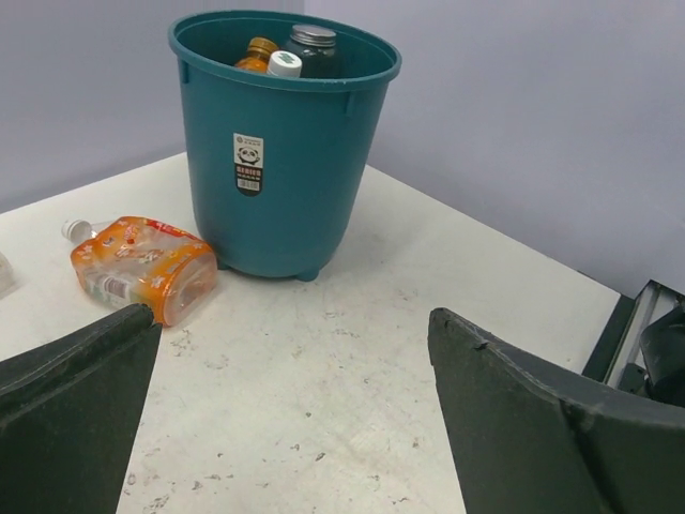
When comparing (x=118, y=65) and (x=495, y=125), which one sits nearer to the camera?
(x=118, y=65)

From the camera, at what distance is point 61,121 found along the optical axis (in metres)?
0.621

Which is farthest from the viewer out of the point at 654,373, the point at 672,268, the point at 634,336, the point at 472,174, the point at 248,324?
the point at 472,174

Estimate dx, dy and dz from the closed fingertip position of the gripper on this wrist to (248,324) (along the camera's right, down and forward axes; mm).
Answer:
(-93, 61, 386)

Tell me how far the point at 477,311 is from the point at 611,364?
167 mm

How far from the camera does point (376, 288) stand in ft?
2.044

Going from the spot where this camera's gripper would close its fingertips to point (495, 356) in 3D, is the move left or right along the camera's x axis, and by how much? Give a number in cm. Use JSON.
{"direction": "right", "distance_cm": 5.0}

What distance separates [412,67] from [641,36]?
0.326 meters

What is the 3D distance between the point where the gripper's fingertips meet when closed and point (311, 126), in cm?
32.3

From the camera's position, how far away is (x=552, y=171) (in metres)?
0.749

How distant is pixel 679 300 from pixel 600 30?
1.316 ft

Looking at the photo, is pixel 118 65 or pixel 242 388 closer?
pixel 242 388

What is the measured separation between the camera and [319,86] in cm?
40.7

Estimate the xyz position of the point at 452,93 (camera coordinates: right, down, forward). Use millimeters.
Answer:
(181, -271, 788)

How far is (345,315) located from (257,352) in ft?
0.406

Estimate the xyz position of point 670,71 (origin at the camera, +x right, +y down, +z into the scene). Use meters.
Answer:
(0.412, -0.234, 0.615)

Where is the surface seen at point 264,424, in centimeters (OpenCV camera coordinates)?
(-7.6, 16.2, 44.2)

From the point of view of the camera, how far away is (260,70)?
540mm

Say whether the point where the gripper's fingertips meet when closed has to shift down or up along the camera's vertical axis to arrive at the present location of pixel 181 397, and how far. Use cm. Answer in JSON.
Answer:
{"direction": "down", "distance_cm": 12.1}

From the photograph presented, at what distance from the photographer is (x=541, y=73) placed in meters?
0.700

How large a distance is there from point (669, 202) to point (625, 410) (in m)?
0.736

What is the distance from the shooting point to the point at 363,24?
2.721 ft

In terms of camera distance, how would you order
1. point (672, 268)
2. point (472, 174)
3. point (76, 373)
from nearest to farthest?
point (76, 373), point (672, 268), point (472, 174)

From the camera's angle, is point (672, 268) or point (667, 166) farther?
point (672, 268)

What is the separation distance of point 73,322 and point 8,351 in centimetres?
6.7

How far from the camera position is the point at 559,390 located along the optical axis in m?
0.084

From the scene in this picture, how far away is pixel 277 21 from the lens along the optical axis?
57.3cm
